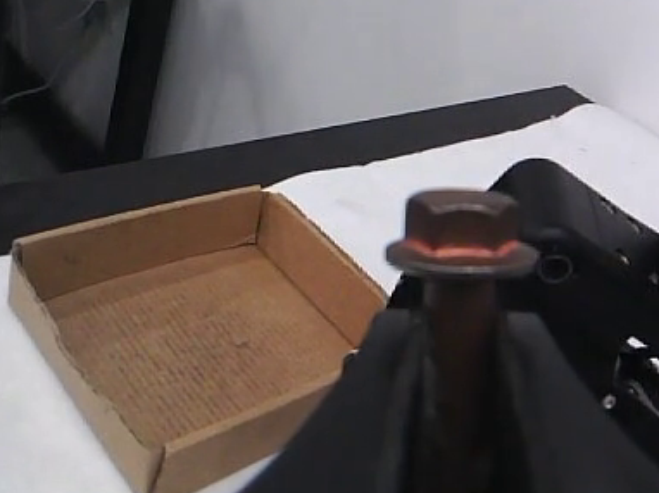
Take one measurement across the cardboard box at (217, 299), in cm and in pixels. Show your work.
Real size ~ 16.9 cm
Edge pixels: (72, 395), (320, 232)
Size in the image = sqrt((320 - 72)**2 + (395 - 232)**2) = 297 px
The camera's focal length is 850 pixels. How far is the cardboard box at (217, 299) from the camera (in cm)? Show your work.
Distance from the camera = focal length * real size / size in the image = 850 * 16.9 / 297 = 48.4 cm
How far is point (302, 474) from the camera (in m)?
0.076
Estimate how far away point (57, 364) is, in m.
0.407
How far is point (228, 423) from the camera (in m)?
0.377
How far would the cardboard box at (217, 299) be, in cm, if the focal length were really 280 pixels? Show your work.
Distance from the camera = focal length * real size / size in the image = 280 * 16.9 / 297 = 15.9 cm
